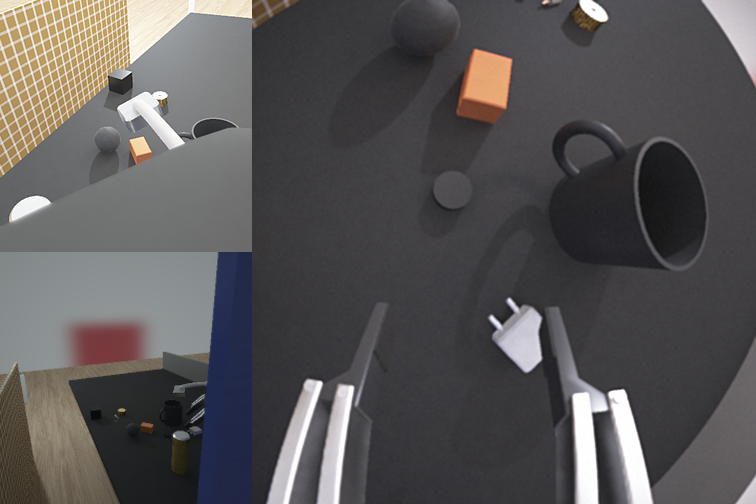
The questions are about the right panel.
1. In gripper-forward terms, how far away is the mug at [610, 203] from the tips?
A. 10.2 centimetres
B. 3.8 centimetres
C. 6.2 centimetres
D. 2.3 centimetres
C
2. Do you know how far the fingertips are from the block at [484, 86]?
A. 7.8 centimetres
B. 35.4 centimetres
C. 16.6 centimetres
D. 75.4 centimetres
C
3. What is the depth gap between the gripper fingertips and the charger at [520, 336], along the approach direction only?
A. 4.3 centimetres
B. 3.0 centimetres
A
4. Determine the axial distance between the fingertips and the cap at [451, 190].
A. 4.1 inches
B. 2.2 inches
A
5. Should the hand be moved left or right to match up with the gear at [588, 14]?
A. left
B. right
B
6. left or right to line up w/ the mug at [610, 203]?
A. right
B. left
A
